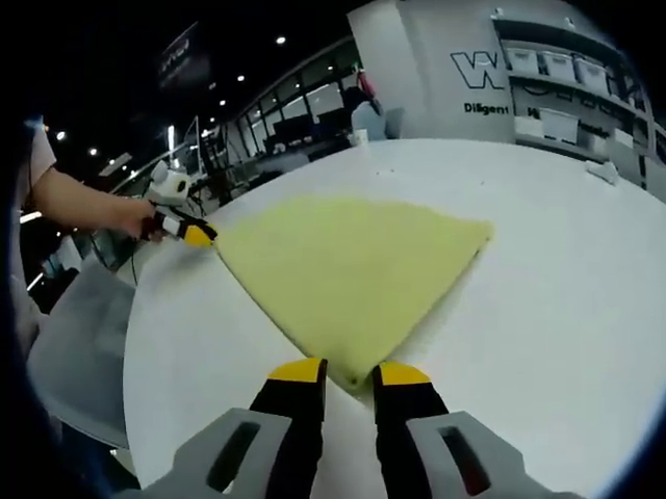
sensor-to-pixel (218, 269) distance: 287 millimeters
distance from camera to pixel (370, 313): 146 millimeters
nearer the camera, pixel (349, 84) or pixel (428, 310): pixel (428, 310)
